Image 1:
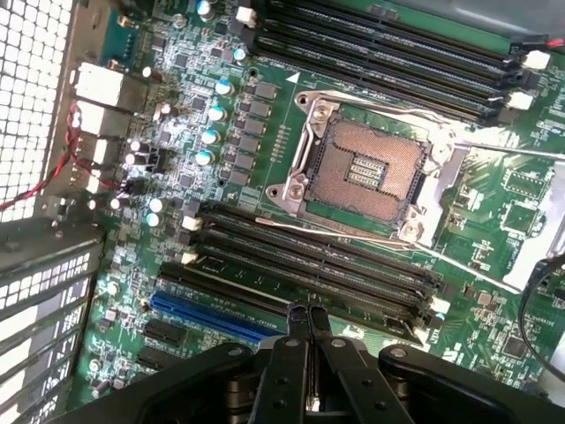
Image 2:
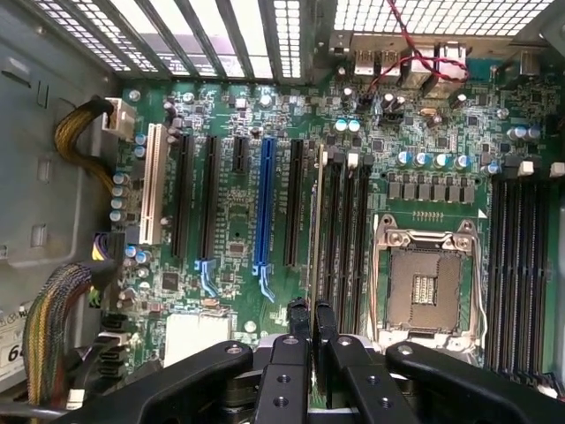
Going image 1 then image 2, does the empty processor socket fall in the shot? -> yes
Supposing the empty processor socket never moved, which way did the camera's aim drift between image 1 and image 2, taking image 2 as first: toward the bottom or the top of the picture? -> the bottom
